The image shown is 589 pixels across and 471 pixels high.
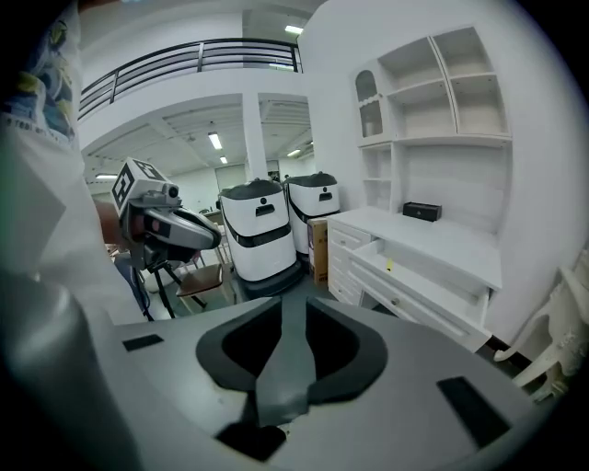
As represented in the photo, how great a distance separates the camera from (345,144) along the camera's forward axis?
1395 mm

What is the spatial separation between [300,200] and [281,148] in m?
3.891

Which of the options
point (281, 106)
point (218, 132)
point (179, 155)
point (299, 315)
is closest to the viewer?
point (299, 315)

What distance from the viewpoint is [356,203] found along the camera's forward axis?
4.883 feet

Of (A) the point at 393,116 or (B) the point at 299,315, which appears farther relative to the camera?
(B) the point at 299,315

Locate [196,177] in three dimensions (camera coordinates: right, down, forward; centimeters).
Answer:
(-390.7, -215.2, 459.7)

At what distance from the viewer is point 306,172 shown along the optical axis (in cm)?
469.9

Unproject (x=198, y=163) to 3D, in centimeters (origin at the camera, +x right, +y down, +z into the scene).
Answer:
(-374.2, -262.9, 439.2)

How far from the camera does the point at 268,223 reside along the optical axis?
45.18 inches

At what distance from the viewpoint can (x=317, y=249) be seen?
122.7 centimetres

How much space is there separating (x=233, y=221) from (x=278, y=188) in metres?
0.479

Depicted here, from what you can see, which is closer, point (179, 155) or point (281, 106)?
point (281, 106)

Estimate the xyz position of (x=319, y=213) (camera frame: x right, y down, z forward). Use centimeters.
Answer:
(24.4, -18.5, 141.5)

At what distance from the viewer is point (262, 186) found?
3.609 ft

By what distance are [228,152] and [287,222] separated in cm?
499.9

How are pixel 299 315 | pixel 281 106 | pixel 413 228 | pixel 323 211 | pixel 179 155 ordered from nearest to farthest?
pixel 413 228, pixel 299 315, pixel 323 211, pixel 281 106, pixel 179 155

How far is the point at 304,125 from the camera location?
346.7cm

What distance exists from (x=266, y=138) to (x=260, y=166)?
3200mm

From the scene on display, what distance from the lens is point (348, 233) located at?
83.7 centimetres

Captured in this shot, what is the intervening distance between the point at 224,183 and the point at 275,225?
4.806m

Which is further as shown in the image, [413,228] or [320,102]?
[320,102]

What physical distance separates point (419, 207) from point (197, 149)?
5.675 metres

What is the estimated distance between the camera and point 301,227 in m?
1.471
